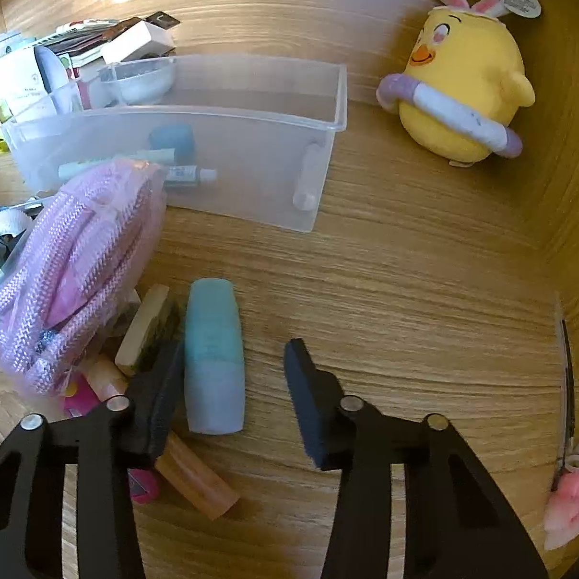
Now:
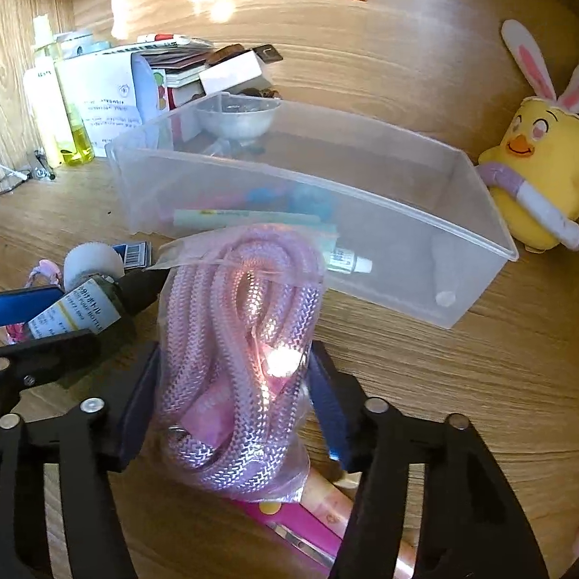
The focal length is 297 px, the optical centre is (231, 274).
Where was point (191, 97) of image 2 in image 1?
[98, 73]
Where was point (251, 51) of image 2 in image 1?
[142, 21]
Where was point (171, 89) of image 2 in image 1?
[76, 69]
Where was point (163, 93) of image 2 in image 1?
[70, 73]
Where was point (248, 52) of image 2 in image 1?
[139, 22]
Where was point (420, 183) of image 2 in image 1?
[306, 107]
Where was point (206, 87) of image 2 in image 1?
[107, 61]
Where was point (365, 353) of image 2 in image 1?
[201, 258]
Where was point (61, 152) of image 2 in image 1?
out of view
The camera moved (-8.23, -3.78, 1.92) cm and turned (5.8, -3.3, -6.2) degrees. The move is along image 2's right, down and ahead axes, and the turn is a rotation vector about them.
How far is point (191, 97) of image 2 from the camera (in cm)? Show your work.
Match in image 1: (98, 73)
Lens distortion: too large to triangulate
Estimated depth: about 31.8 cm
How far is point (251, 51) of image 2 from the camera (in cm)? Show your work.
Match in image 1: (142, 21)
Lens distortion: too large to triangulate
Estimated depth: about 26.5 cm
